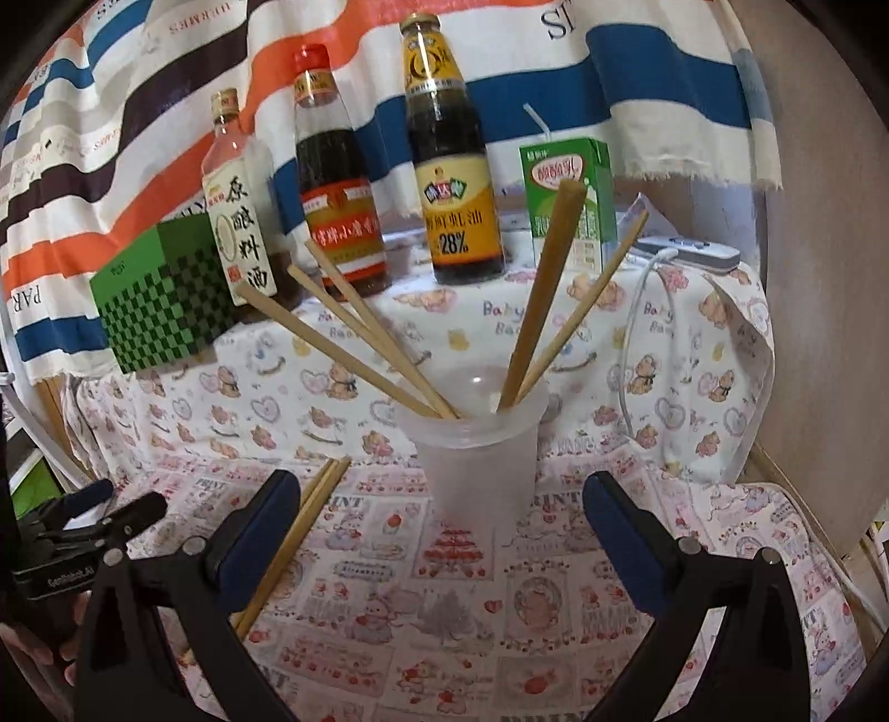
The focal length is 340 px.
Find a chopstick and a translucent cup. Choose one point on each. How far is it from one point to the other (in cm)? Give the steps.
Chopstick: at (572, 191), depth ≈ 7.7 cm
Translucent cup: at (479, 460), depth ≈ 18.1 cm
Difference across the image ≈ 9.6 cm
Depth difference = 18.1 - 7.7 = 10.4 cm
Total distance = √(difference across the image² + depth difference²) = √(9.6² + 10.4²) = 14.2 cm
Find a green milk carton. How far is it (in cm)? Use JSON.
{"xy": [582, 159], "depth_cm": 19.4}
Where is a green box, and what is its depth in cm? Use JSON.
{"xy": [161, 296], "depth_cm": 22.9}
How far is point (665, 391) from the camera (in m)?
0.253
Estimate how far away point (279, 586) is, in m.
0.189
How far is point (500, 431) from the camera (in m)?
0.172
